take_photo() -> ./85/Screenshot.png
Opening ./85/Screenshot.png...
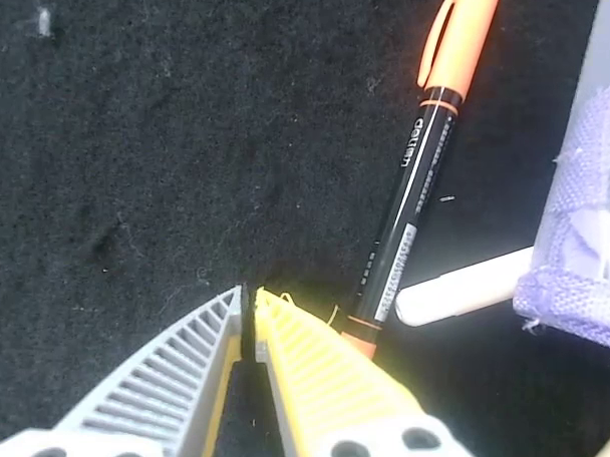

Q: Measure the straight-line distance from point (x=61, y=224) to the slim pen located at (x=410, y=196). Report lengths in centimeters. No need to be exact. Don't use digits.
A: eleven centimetres
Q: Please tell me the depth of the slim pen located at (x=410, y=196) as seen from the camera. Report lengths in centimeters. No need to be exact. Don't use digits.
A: fourteen centimetres
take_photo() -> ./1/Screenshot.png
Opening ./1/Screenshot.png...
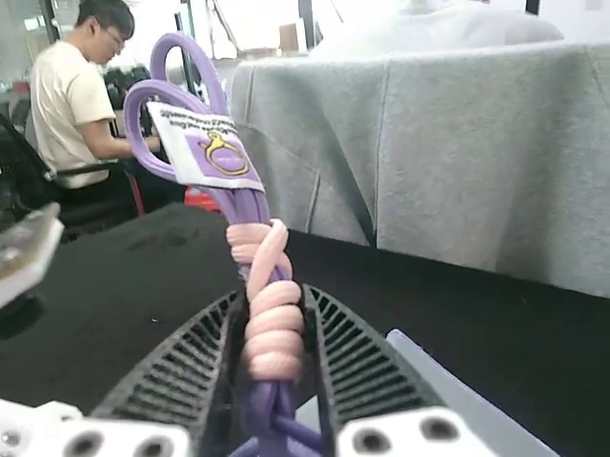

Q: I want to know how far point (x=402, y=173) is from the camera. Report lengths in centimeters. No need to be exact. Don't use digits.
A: fifty centimetres
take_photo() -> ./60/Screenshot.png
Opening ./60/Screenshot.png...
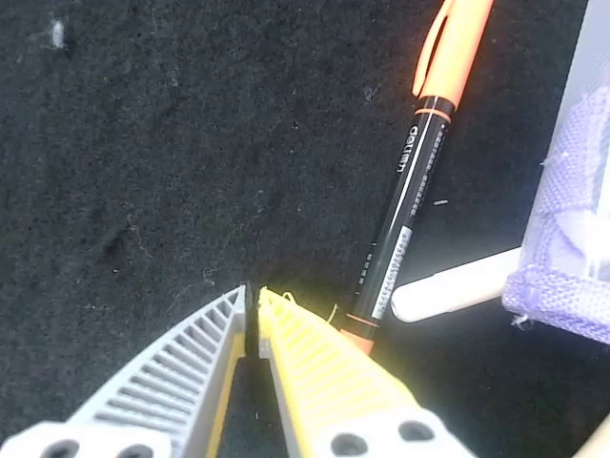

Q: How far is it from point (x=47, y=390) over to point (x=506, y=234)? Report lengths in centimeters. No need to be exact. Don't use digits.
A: fifteen centimetres
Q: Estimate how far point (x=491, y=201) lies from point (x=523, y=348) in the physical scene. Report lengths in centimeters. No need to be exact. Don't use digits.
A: five centimetres
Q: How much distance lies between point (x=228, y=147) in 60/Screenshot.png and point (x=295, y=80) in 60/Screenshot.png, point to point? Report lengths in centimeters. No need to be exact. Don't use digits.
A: three centimetres
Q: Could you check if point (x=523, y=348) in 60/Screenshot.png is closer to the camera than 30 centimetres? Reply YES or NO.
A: YES
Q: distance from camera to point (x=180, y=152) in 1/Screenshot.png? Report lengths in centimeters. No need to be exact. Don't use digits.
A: thirteen centimetres
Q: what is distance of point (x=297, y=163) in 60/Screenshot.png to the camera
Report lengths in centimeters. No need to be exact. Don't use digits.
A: fourteen centimetres
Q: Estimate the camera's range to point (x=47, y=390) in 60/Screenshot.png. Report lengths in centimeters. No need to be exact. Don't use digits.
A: fourteen centimetres
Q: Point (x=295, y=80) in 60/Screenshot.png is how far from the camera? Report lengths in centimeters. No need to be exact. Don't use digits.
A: fifteen centimetres
